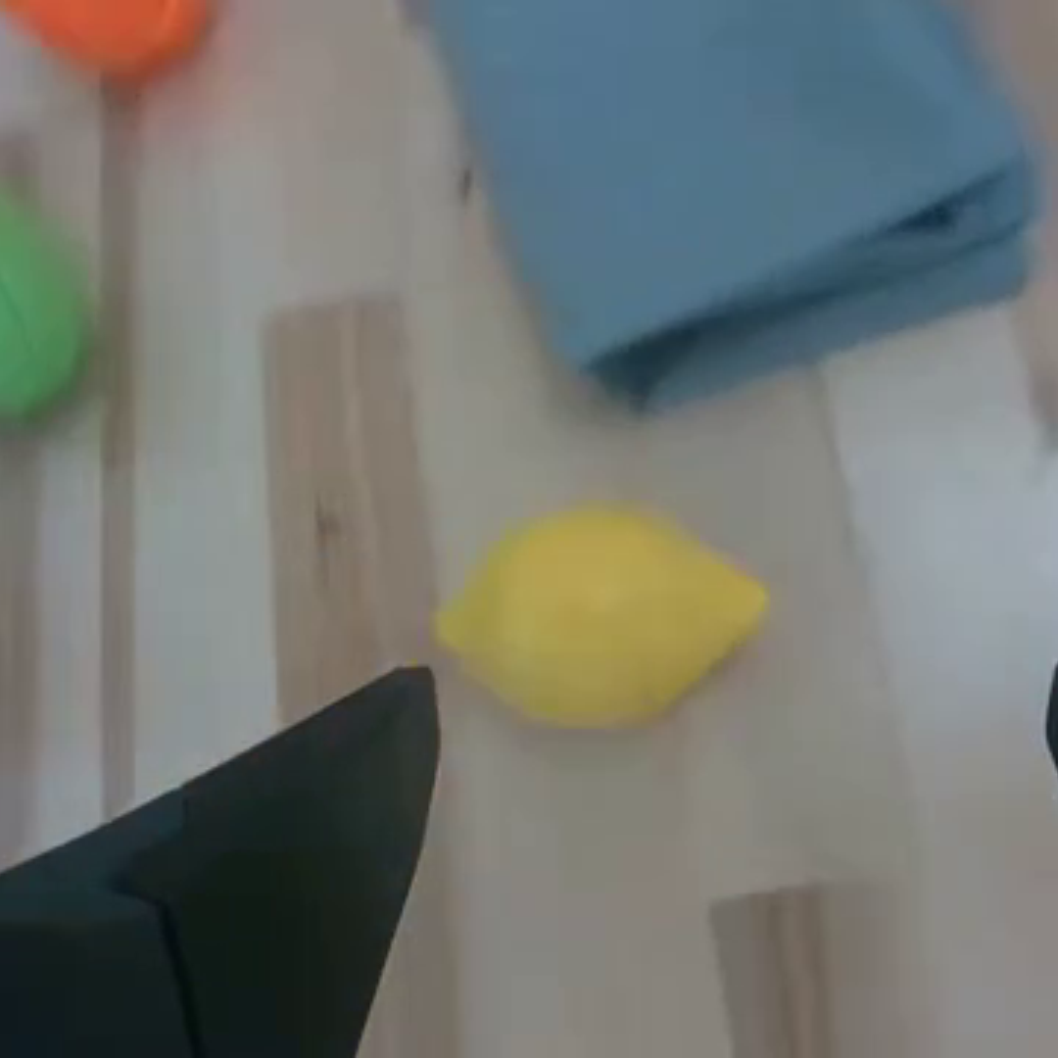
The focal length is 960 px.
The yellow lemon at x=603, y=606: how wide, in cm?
Around 4.5 cm, I'd say.

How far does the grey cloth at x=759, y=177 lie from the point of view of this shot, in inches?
Close to 7.8 in.

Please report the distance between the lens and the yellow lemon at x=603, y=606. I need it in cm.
17.4 cm, roughly.

